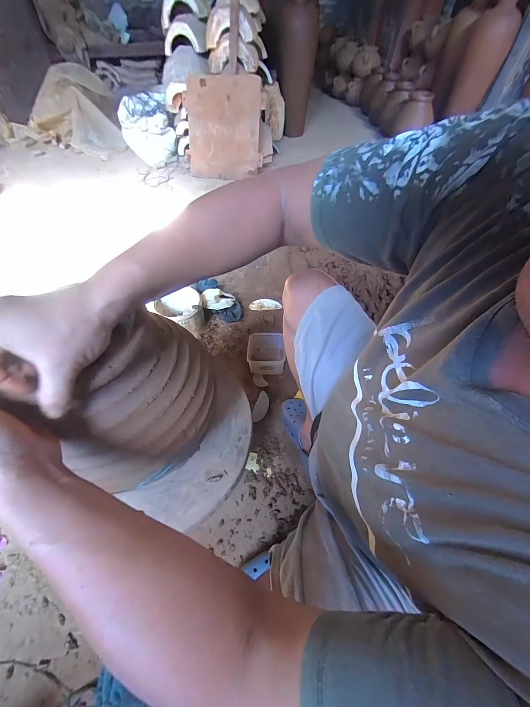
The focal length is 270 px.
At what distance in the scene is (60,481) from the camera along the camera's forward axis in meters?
0.241

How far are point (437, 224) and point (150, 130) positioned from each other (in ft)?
7.828

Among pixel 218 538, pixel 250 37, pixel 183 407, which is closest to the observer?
pixel 183 407

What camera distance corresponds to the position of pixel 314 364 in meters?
0.549

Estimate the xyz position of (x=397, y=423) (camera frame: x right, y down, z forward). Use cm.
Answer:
(11.4, 6.0, 23.0)

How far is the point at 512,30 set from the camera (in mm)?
1510

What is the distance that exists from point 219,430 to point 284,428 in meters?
0.327

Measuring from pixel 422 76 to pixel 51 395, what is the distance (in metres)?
2.917

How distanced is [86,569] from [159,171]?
2.462 m

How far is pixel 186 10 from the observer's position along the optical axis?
5.912ft

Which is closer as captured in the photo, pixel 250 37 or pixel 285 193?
pixel 285 193

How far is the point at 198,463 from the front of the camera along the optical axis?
20.78 inches

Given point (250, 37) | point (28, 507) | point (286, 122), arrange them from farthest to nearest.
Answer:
point (286, 122) → point (250, 37) → point (28, 507)

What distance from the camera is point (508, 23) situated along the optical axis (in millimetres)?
1481

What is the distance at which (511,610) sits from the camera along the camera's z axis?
124 mm

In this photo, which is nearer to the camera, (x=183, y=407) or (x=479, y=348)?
(x=479, y=348)

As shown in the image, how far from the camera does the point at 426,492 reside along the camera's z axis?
182 mm

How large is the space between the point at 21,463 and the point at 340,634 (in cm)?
27.5

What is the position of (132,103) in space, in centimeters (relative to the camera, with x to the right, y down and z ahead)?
(-98.7, -187.1, 200.2)

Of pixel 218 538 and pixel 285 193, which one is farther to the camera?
pixel 218 538

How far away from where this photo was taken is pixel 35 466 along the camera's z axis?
23.7 centimetres

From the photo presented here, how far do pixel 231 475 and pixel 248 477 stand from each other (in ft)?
0.880

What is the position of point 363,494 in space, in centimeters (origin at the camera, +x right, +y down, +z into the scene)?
(9.4, 13.5, 25.7)
